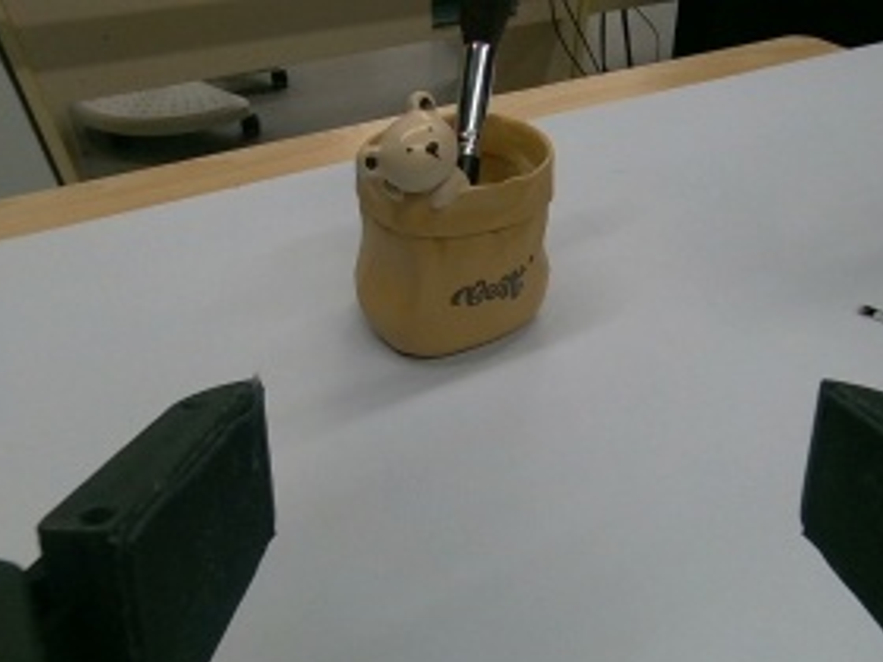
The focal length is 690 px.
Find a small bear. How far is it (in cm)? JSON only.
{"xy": [408, 162], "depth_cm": 23.0}
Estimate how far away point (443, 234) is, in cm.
25.5
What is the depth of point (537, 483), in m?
0.25
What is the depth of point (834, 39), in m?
1.38
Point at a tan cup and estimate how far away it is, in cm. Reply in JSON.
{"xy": [449, 266], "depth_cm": 26.5}
